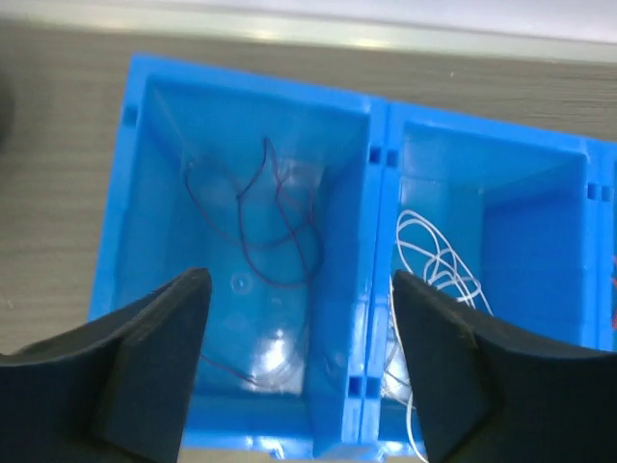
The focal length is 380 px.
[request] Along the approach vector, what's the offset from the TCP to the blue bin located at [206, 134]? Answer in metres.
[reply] 0.155
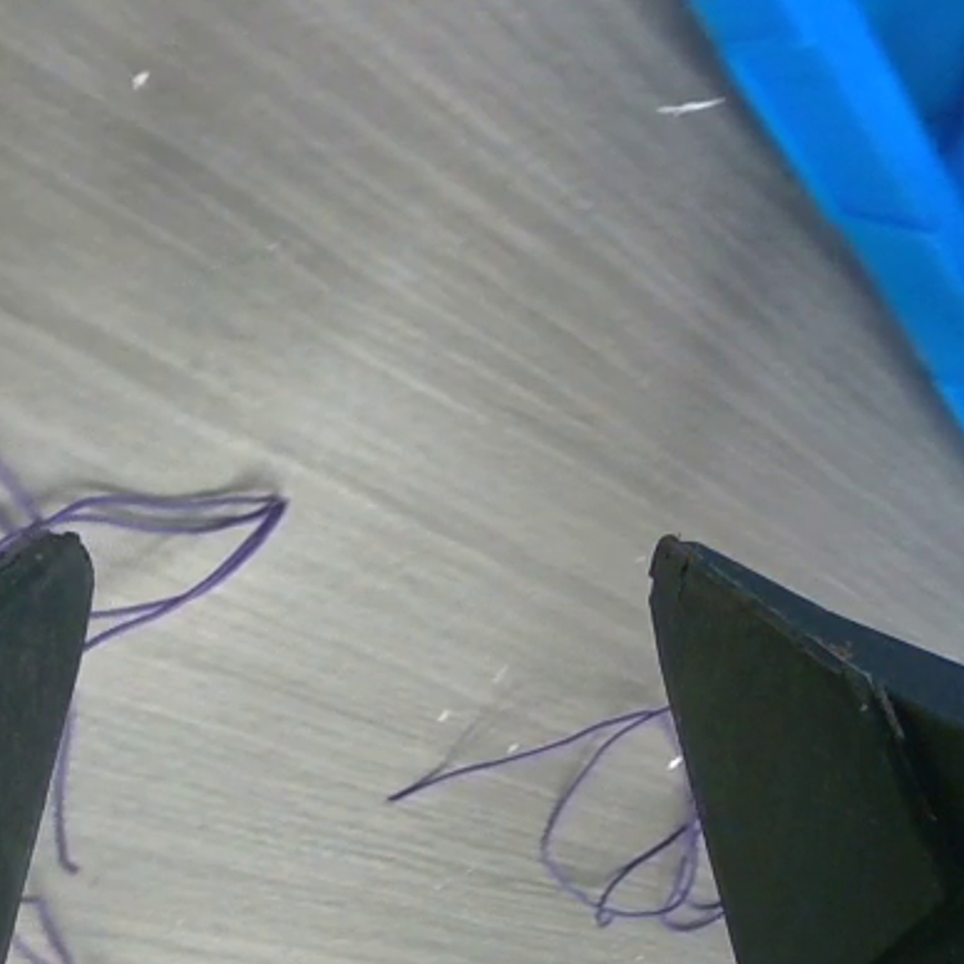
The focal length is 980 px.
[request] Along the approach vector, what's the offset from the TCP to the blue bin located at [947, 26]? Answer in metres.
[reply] 0.223
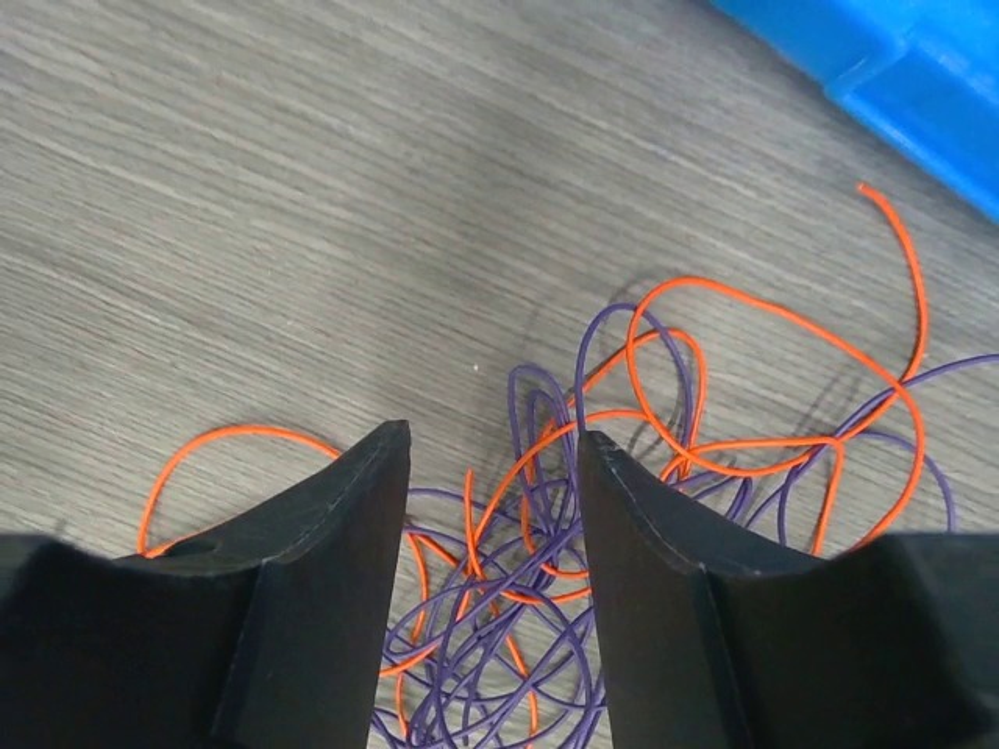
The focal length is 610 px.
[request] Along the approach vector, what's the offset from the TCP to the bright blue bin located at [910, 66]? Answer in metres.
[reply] 0.050
